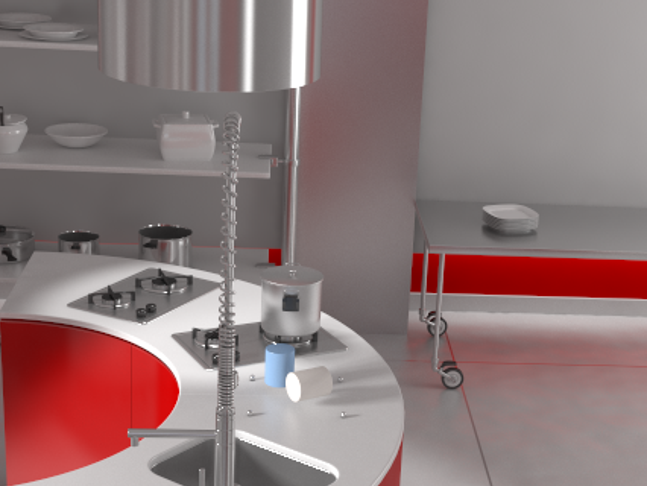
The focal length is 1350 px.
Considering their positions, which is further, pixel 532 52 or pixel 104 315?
pixel 532 52

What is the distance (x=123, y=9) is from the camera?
12.2 feet

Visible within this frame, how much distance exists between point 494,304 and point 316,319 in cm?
303

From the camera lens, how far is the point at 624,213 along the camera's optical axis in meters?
6.32

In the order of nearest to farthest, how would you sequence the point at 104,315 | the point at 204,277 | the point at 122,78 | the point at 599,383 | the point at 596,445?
the point at 122,78
the point at 104,315
the point at 204,277
the point at 596,445
the point at 599,383

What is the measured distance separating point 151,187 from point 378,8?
4.44 feet

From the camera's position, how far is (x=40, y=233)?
6455mm

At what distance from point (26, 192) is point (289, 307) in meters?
2.79

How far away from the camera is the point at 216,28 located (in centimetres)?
367

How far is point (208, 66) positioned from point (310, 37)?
13.1 inches

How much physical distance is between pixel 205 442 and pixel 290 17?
3.90ft

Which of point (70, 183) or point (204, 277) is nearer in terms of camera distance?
point (204, 277)

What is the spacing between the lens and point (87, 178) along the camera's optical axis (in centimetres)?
638

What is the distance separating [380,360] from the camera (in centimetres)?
395

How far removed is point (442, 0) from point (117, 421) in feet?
9.28

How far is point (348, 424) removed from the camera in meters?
3.52

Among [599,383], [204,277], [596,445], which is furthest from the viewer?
[599,383]

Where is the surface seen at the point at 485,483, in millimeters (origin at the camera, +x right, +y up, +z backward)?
(620, -924, -5107)

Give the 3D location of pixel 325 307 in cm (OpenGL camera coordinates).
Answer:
(1, -31, -652)

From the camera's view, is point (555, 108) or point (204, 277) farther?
point (555, 108)

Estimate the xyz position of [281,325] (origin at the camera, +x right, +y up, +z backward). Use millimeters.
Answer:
(-122, -245, -3985)

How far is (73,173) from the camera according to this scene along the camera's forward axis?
637 cm

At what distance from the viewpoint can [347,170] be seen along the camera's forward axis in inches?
249
